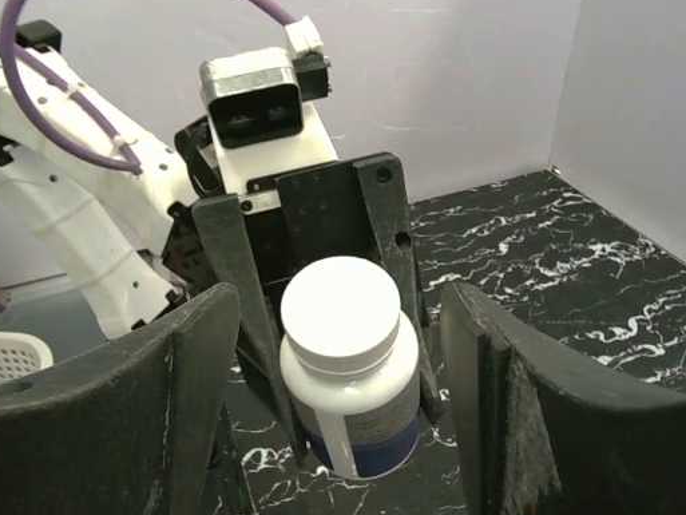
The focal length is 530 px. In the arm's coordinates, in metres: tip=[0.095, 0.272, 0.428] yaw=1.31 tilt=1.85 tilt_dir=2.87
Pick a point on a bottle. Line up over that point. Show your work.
Bottle: pixel (349, 351)
Where the gripper would land: (342, 361)
Gap right in the image ≈ 0.002 m
Gap up in the image ≈ 0.000 m
Image right, in the arm's axes = (cos(yaw), sin(yaw)) = (cos(1.31), sin(1.31)) = (0.258, 0.966)
Image up, in the arm's axes = (-sin(yaw), cos(yaw)) = (-0.966, 0.258)
Move = gap right · image right + gap up · image up = 0.002 · (0.258, 0.966) + 0.000 · (-0.966, 0.258) = (0.001, 0.002) m
New position = tip + move = (0.095, 0.272) + (0.001, 0.002) = (0.096, 0.274) m
Length of the move = √(0.001² + 0.002²) = 0.002 m
Already lined up (within 0.02 m)? 0.002 < 0.02, so yes
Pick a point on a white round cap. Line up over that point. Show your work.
White round cap: pixel (341, 304)
Where the gripper would land: (342, 361)
Gap right in the image ≈ 0.000 m
Gap up in the image ≈ 0.016 m
Image right, in the arm's axes = (cos(yaw), sin(yaw)) = (cos(1.31), sin(1.31)) = (0.258, 0.966)
Image up, in the arm's axes = (-sin(yaw), cos(yaw)) = (-0.966, 0.258)
Move = gap right · image right + gap up · image up = 0.000 · (0.258, 0.966) + 0.016 · (-0.966, 0.258) = (-0.015, 0.004) m
New position = tip + move = (0.095, 0.272) + (-0.015, 0.004) = (0.080, 0.276) m
Length of the move = √((-0.015)² + 0.004²) = 0.016 m
Already lined up (within 0.02 m)? 0.016 < 0.02, so yes
